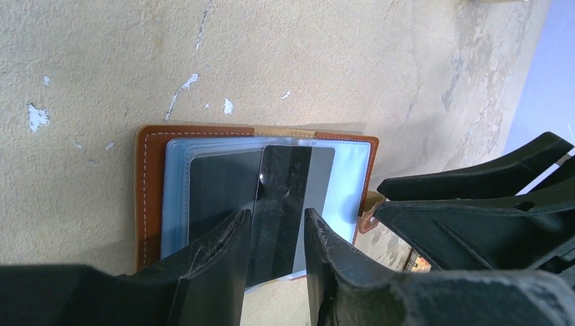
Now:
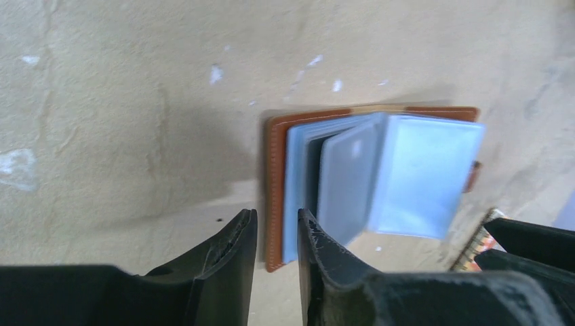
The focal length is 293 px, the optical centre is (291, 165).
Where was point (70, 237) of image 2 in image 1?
out of view
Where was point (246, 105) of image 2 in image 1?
[101, 149]
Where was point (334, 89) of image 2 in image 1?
[224, 111]
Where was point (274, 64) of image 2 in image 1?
[130, 92]
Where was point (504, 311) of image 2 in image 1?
on the gripper
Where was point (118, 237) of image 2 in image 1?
out of view
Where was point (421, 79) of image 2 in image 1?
[330, 85]
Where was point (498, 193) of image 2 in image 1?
hidden
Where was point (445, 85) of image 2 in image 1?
[358, 87]
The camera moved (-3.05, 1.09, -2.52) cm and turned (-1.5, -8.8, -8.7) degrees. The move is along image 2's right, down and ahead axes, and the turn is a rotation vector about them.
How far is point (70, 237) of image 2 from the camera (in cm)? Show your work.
In image 1: out of view, so can't triangulate
Depth ≈ 12.7 cm
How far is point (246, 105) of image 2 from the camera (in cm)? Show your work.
In image 1: (101, 149)
Lens distortion: small
Corrected for the turn = (101, 149) rotated by (1.5, 8.8, 8.7) degrees = (164, 120)
Parallax in x = 164 - 246 = -82 px
Pixels from centre = 164 - 291 = -127 px
Depth = (focal length * move right - pixels from centre * move ahead) / parallax = (293 * (-3.05) - (-127) * (-2.52)) / (-82) = (-893.65 - 320.04) / (-82) = -1213.69 / (-82) = 14.8 cm
